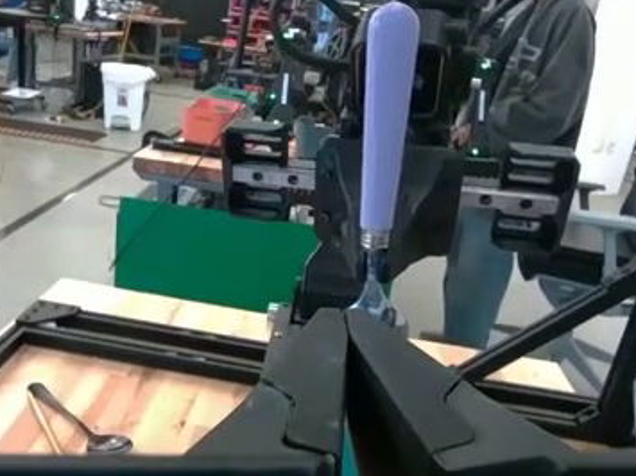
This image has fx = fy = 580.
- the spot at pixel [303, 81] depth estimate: 1.958 m
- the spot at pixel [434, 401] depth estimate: 0.069 m
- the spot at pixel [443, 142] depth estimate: 0.311 m
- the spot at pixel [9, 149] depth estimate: 4.449 m
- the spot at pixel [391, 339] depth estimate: 0.091 m
